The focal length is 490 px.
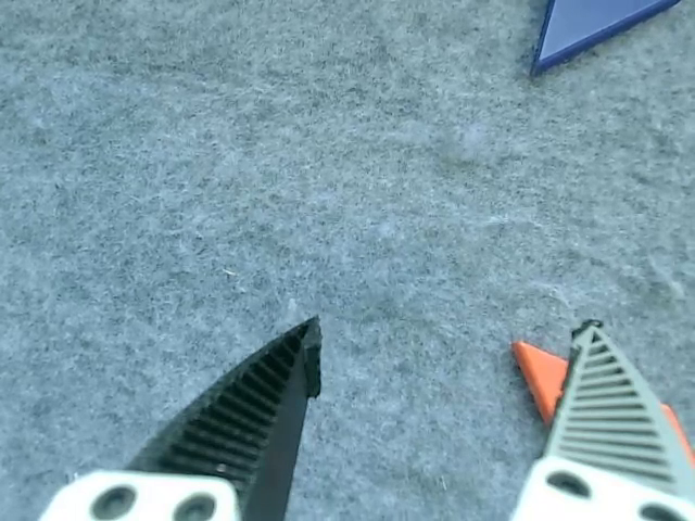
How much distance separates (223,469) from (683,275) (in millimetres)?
162

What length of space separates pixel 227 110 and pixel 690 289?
0.178m

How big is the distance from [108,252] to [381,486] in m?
0.126

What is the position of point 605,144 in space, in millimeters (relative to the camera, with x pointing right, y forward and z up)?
(94, 179, 42)

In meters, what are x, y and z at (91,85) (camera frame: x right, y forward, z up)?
(-0.103, 0.198, 0.071)

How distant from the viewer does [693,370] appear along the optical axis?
0.159m

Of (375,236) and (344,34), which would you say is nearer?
(375,236)

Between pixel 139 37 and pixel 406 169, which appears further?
pixel 139 37

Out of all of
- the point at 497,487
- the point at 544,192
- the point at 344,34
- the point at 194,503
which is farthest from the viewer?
the point at 344,34

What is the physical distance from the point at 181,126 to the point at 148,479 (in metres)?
0.149

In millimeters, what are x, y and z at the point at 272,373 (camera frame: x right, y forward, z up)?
(-16, 105, -24)

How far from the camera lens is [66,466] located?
16.4 centimetres

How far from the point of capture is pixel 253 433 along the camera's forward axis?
9.0 cm

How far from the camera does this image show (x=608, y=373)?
0.098 metres

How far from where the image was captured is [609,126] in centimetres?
18.0

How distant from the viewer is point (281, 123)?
7.44 inches

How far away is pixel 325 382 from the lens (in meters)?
0.165

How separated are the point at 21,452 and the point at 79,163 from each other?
10.6cm

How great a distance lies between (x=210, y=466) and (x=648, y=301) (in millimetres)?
151

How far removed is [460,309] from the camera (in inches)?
6.61

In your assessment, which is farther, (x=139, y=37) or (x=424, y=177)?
(x=139, y=37)

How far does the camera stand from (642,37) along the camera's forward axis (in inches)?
7.41

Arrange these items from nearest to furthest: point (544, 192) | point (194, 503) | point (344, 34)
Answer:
1. point (194, 503)
2. point (544, 192)
3. point (344, 34)
